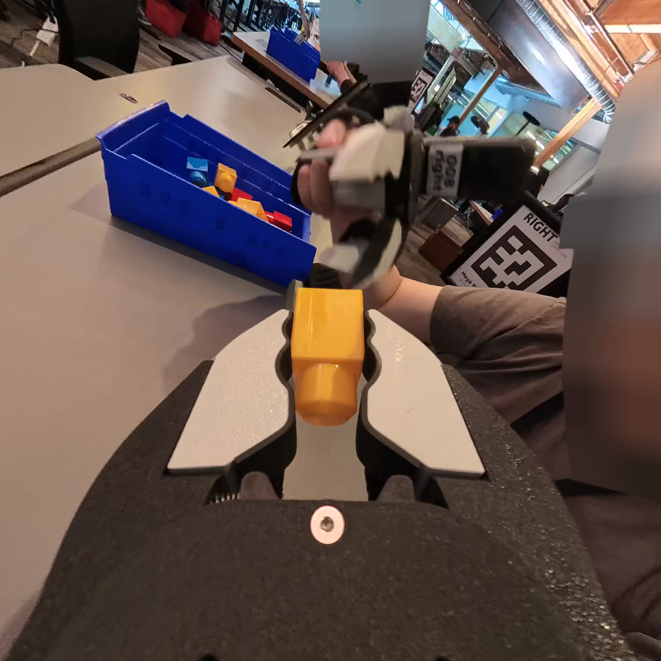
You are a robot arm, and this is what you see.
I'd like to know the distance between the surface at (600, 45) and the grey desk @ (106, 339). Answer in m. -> About 6.765 m, straight-line.
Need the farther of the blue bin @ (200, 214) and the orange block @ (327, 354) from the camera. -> The blue bin is deeper.
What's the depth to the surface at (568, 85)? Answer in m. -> 4.514 m, roughly.
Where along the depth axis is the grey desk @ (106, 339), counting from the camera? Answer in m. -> 0.283 m or so.
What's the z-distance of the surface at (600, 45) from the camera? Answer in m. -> Roughly 3.918 m.
